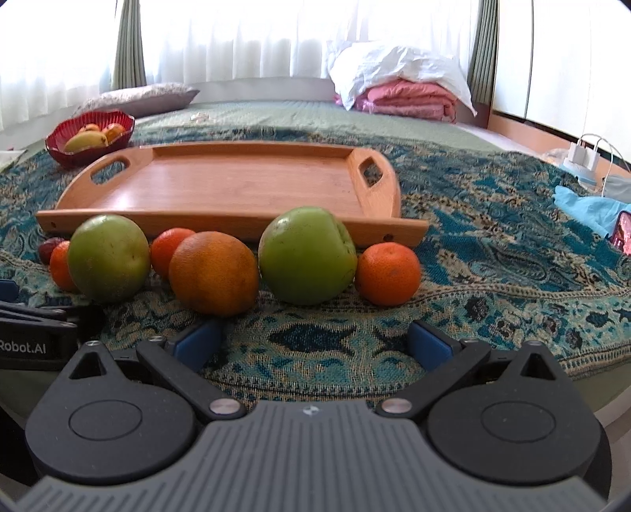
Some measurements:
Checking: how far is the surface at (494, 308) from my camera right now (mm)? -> 161
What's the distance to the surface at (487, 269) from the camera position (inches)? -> 8.1
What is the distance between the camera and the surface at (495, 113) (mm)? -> 1362
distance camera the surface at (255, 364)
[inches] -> 5.1
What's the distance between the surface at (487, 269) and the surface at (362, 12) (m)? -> 1.794
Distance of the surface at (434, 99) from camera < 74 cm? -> No
